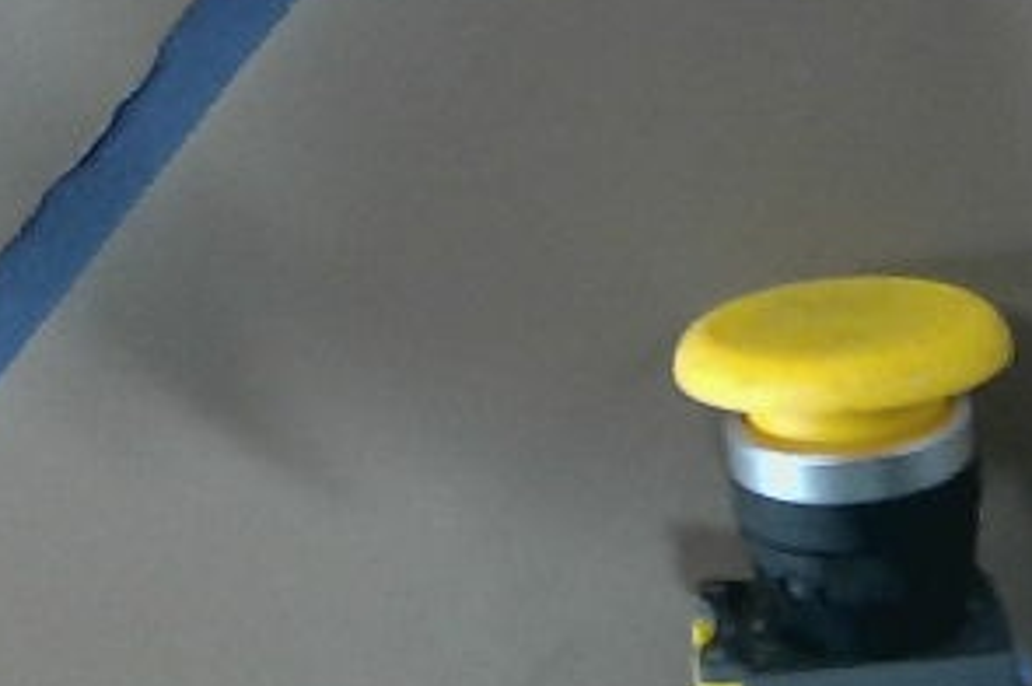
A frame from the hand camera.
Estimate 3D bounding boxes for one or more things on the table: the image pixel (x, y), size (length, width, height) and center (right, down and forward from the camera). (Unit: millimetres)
1. yellow push button switch: [841, 365]; [37, 15, 34]; [38, 1, 188] mm

